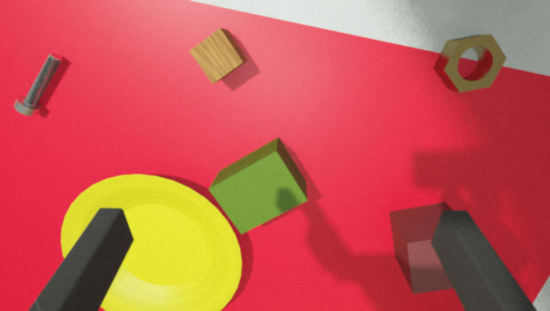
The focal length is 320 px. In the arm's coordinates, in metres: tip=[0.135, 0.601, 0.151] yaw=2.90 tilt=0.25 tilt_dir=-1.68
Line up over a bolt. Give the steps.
Bolt: at (37, 87)
Going straight down, the gripper lands at: (288, 117)
Offset right in the image: about -0.176 m
Offset up in the image: about 0.022 m
Image right, in the arm's axes = (cos(yaw), sin(yaw)) = (cos(2.90), sin(2.90)) = (-0.971, 0.239)
Image up, in the arm's axes = (-sin(yaw), cos(yaw)) = (-0.239, -0.971)
Move = offset right * image right + offset up * image up = -0.176 * (-0.971, 0.239) + 0.022 * (-0.239, -0.971) = (0.166, -0.063) m
Target = tip + move = (0.135, 0.601) + (0.166, -0.063) = (0.301, 0.538) m
Length of the move = sqrt(0.166^2 + (-0.063)^2) = 0.178 m
Lined up before moving (within 0.02 m)? 0.178 >= 0.02, so no
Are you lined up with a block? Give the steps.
Block: at (259, 186)
Going straight down, the gripper lands at: (288, 117)
Offset right in the image: about -0.018 m
Offset up in the image: about -0.039 m
Image right, in the arm's axes = (cos(yaw), sin(yaw)) = (cos(2.90), sin(2.90)) = (-0.971, 0.239)
Image up, in the arm's axes = (-sin(yaw), cos(yaw)) = (-0.239, -0.971)
Move = offset right * image right + offset up * image up = -0.018 * (-0.971, 0.239) + (-0.039) * (-0.239, -0.971) = (0.027, 0.034) m
Target = tip + move = (0.135, 0.601) + (0.027, 0.034) = (0.162, 0.635) m
Length of the move = sqrt(0.027^2 + 0.034^2) = 0.043 m
Lined up (within 0.02 m)? 0.043 >= 0.02, so no
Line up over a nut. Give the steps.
Nut: at (483, 67)
Going straight down, the gripper lands at: (288, 117)
Offset right in the image: about 0.126 m
Offset up in the image: about 0.036 m
Image right, in the arm's axes = (cos(yaw), sin(yaw)) = (cos(2.90), sin(2.90)) = (-0.971, 0.239)
Image up, in the arm's axes = (-sin(yaw), cos(yaw)) = (-0.239, -0.971)
Move = offset right * image right + offset up * image up = 0.126 * (-0.971, 0.239) + 0.036 * (-0.239, -0.971) = (-0.131, -0.005) m
Target = tip + move = (0.135, 0.601) + (-0.131, -0.005) = (0.004, 0.596) m
Length of the move = sqrt((-0.131)^2 + (-0.005)^2) = 0.131 m
Lined up before moving (within 0.02 m)? 0.131 >= 0.02, so no
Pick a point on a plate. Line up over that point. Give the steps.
Plate: at (165, 246)
Going straight down, the gripper lands at: (288, 117)
Offset right in the image: about -0.102 m
Offset up in the image: about -0.111 m
Image right, in the arm's axes = (cos(yaw), sin(yaw)) = (cos(2.90), sin(2.90)) = (-0.971, 0.239)
Image up, in the arm's axes = (-sin(yaw), cos(yaw)) = (-0.239, -0.971)
Move = offset right * image right + offset up * image up = -0.102 * (-0.971, 0.239) + (-0.111) * (-0.239, -0.971) = (0.126, 0.083) m
Target = tip + move = (0.135, 0.601) + (0.126, 0.083) = (0.261, 0.684) m
Length of the move = sqrt(0.126^2 + 0.083^2) = 0.151 m
Lined up before moving (within 0.02 m)? 0.151 >= 0.02, so no
